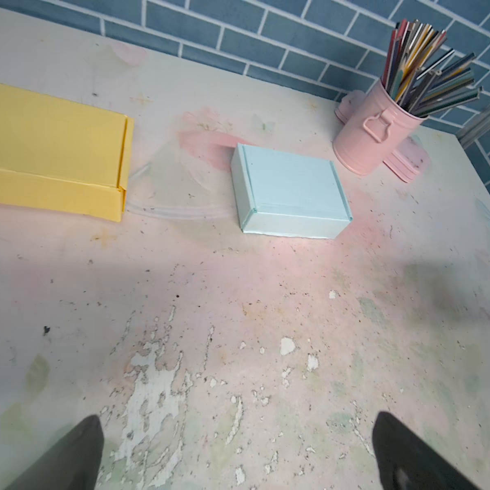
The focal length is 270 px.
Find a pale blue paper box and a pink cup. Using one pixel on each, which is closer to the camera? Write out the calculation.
Pale blue paper box: pixel (291, 199), depth: about 35.8 cm
Pink cup: pixel (381, 123), depth: about 42.6 cm
Depths: 35.8 < 42.6
Answer: pale blue paper box
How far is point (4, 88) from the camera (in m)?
0.28
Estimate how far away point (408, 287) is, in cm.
42.7
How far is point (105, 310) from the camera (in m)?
0.27
